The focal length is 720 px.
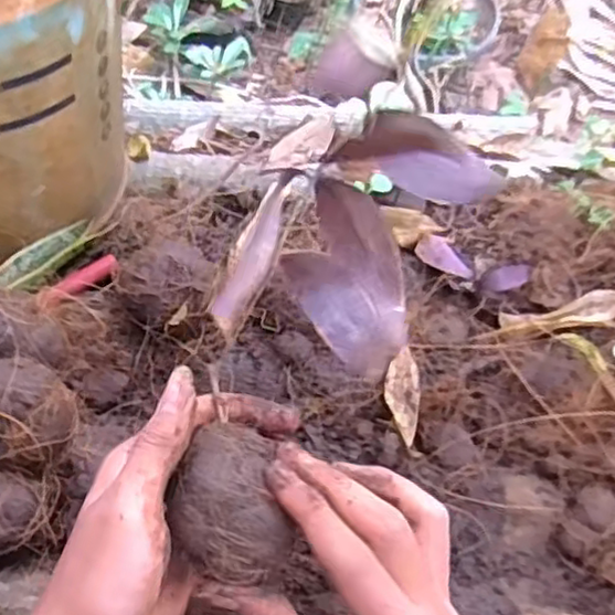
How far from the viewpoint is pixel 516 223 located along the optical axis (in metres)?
0.496

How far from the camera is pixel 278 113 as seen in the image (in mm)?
568

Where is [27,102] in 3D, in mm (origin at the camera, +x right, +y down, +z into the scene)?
(-144, -103, 361)

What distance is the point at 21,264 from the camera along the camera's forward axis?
0.422 m

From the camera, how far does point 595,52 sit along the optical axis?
2.233 m

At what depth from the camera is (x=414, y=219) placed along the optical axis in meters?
0.498

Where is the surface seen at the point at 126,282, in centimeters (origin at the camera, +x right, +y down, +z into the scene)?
(-10.3, -1.4, 39.9)

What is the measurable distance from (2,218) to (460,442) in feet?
0.947

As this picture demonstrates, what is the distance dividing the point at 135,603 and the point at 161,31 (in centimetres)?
180.5

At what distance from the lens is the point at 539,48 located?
2229 mm

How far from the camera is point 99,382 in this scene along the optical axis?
0.406 metres

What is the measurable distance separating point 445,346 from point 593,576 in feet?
0.481

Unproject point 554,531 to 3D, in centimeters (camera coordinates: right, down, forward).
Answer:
(12.5, 12.2, 41.0)

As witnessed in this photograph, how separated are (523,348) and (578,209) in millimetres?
97

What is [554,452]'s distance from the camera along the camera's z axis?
41.6 cm

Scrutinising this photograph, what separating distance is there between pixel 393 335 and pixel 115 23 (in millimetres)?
221

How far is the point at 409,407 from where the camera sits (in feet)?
1.405
